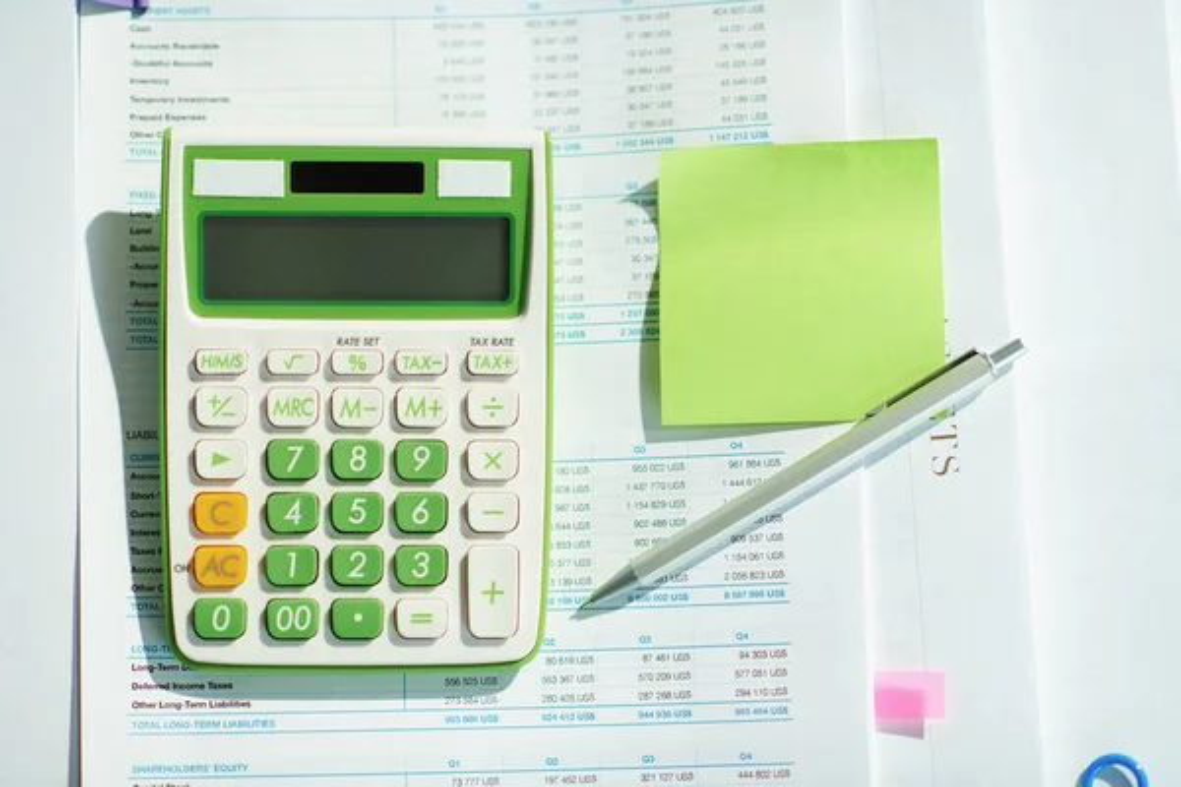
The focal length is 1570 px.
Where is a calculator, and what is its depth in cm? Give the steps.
Pixel: (357, 396)
Edge pixels: (353, 667), (357, 132)
Size in pixels = sqrt((357 - 353)^2 + (667 - 132)^2) = 535 px
True size ≈ 14.0 cm
Distance = focal length * true size / size in pixels = 1570 * 14.0 / 535 = 41.1 cm
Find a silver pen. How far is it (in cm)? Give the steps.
Pixel: (821, 469)
Edge pixels: (581, 606), (1022, 347)
Size in pixels = sqrt((1022 - 581)^2 + (606 - 347)^2) = 511 px
True size ≈ 13.7 cm
Distance = focal length * true size / size in pixels = 1570 * 13.7 / 511 = 42.1 cm
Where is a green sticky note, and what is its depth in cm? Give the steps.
Pixel: (798, 280)
Edge pixels: (660, 394), (937, 162)
Size in pixels = sqrt((937 - 660)^2 + (394 - 162)^2) = 361 px
True size ≈ 9.9 cm
Distance = focal length * true size / size in pixels = 1570 * 9.9 / 361 = 43.1 cm
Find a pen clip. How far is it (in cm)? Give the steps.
Pixel: (924, 382)
Edge pixels: (867, 416), (979, 351)
Size in pixels = sqrt((979 - 867)^2 + (416 - 351)^2) = 129 px
True size ≈ 3.5 cm
Distance = focal length * true size / size in pixels = 1570 * 3.5 / 129 = 42.6 cm
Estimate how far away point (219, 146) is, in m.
0.41
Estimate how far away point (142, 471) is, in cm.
43.0
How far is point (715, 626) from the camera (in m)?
0.43
